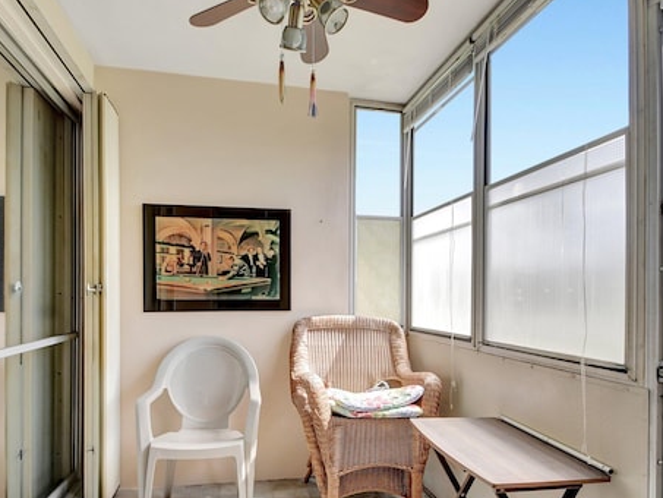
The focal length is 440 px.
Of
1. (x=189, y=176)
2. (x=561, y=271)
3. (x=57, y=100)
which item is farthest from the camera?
(x=189, y=176)

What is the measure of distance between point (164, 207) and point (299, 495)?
2.02 m

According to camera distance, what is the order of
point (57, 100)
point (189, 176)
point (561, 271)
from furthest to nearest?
point (189, 176) > point (57, 100) > point (561, 271)

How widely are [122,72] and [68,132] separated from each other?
0.57 meters

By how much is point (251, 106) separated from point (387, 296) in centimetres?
166

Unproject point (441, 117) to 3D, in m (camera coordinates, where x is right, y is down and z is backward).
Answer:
(0.71, -0.84, -2.90)

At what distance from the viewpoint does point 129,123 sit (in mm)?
2912

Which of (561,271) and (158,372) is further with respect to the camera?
(158,372)

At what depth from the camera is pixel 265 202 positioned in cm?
307

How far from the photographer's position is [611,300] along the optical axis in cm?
152

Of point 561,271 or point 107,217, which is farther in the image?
point 107,217

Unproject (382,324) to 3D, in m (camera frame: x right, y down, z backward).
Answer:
(0.34, 0.51, -2.96)

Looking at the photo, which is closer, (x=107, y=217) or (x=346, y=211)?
(x=107, y=217)

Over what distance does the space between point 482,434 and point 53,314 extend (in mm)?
2227

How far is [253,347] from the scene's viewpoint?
2969 millimetres

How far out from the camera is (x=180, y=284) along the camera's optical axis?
2.90 meters

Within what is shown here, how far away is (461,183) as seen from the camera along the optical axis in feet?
8.44

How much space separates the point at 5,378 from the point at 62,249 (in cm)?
84

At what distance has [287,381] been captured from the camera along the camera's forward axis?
299 cm

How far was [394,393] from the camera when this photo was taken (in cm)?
243

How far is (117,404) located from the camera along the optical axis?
2.74 meters

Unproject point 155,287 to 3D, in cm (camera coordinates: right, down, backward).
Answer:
(-114, 26, -287)

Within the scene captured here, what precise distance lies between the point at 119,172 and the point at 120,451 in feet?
5.86
